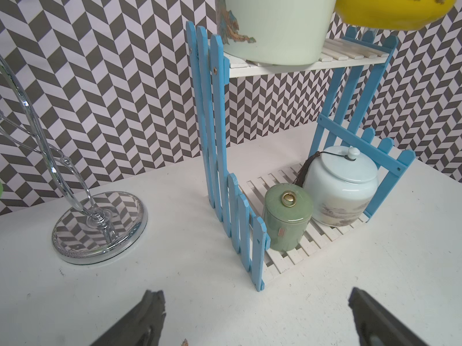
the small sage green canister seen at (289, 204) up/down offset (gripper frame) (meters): down: 0.080
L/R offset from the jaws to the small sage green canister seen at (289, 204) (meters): right: 0.068
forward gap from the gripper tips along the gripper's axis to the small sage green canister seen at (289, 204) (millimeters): 206
